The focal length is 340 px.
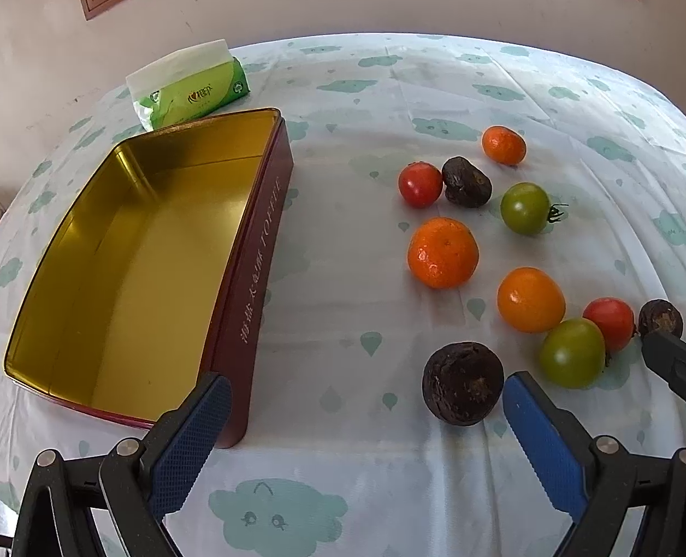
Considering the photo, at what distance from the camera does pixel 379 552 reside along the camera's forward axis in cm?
11.6

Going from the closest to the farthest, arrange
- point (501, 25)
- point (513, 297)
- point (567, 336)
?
point (567, 336), point (513, 297), point (501, 25)

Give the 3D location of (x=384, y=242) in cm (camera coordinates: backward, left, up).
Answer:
(-21.6, -2.6, 2.3)

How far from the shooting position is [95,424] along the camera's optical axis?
15.8 centimetres

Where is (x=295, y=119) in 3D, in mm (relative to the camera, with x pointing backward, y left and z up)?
(-318, 51, 164)

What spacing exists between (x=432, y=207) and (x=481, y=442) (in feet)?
0.52

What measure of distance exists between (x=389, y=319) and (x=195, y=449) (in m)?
0.13

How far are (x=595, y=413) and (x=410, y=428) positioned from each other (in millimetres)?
107

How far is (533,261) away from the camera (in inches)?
7.74

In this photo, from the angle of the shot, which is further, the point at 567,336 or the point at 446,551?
the point at 567,336

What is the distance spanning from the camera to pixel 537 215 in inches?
7.37

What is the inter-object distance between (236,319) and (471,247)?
0.416ft

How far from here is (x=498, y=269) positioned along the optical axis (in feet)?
0.64

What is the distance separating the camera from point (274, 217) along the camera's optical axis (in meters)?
0.22

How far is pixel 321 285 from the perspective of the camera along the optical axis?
0.20 m

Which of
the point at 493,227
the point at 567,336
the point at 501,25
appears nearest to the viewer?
the point at 567,336

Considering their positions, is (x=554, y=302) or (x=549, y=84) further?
(x=549, y=84)

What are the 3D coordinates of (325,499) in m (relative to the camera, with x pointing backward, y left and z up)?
(-0.134, 0.010, -0.104)

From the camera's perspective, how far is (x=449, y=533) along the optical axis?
117 millimetres

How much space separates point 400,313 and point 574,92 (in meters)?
0.46

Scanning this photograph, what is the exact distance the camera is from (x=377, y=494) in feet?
0.44

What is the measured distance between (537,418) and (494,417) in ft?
0.27

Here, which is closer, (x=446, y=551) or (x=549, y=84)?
(x=446, y=551)
